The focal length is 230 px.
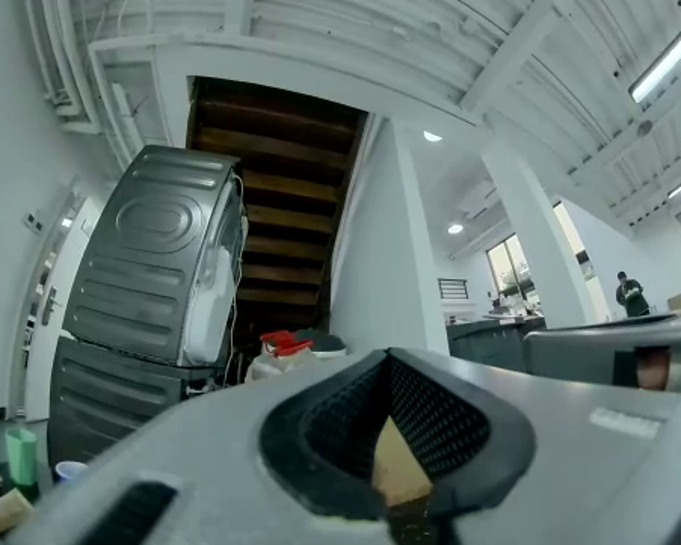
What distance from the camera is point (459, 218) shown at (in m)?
6.129

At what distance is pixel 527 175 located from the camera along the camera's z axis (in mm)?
1136

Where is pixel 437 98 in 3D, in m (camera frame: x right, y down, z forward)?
(0.609, -1.152, 1.154)

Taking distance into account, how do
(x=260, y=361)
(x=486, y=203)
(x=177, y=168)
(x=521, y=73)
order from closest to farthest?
(x=260, y=361) → (x=177, y=168) → (x=521, y=73) → (x=486, y=203)

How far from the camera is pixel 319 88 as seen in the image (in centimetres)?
114.0

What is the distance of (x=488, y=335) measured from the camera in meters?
0.957

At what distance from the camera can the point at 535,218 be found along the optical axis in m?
1.046

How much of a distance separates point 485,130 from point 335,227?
1.459 m

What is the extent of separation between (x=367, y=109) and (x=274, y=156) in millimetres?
756

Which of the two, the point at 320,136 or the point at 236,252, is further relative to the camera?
the point at 320,136

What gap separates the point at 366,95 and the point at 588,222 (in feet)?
21.350

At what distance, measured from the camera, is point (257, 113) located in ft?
4.418

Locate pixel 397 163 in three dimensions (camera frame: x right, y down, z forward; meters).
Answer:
(0.312, -0.612, 1.157)

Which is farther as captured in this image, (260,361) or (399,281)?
(399,281)

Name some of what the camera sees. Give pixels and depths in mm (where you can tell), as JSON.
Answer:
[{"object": "grey machine", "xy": [154, 260]}, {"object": "red-capped jug", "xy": [287, 346], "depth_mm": 695}, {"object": "person", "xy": [630, 295]}]

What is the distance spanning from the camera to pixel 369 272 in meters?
1.447

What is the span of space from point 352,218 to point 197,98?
1539mm

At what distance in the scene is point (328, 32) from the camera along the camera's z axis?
37.98 inches
